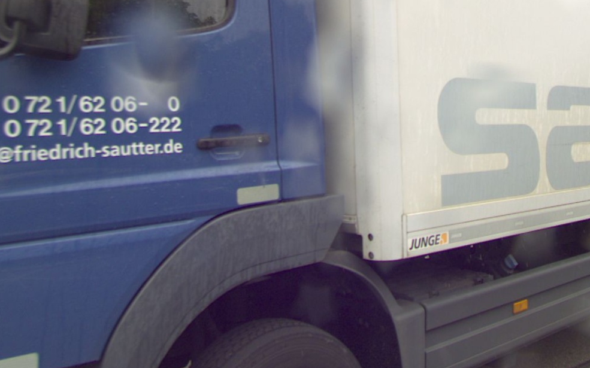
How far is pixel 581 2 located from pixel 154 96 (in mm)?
2384

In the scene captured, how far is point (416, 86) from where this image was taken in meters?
2.12

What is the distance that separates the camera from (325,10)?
2374 millimetres

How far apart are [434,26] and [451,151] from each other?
0.50 meters

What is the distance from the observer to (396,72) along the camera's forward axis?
220 centimetres

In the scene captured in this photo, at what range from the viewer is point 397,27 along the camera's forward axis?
2.06 m

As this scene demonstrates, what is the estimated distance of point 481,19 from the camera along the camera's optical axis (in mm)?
2517

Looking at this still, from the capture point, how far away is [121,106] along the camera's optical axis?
1769 mm

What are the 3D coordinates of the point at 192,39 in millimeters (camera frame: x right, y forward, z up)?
(-303, 1762, 415)

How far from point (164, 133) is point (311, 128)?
595mm

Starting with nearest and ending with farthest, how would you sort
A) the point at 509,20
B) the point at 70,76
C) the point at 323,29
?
the point at 70,76 < the point at 323,29 < the point at 509,20

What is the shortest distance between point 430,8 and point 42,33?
143 centimetres

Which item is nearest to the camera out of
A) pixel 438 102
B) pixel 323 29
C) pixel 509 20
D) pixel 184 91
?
pixel 184 91

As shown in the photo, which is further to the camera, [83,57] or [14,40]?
[83,57]

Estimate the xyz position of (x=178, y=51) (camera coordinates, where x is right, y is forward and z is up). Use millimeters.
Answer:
(-344, 1760, 381)

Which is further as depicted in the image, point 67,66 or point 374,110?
point 374,110

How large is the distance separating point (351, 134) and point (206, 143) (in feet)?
2.28

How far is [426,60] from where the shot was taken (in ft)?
7.31

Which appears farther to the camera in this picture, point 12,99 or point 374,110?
point 374,110

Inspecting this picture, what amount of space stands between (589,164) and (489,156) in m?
0.87

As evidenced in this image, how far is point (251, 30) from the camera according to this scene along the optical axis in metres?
1.93

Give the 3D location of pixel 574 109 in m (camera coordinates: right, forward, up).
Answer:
(1.44, 2.95, 0.37)

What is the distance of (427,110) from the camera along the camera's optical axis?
226 centimetres
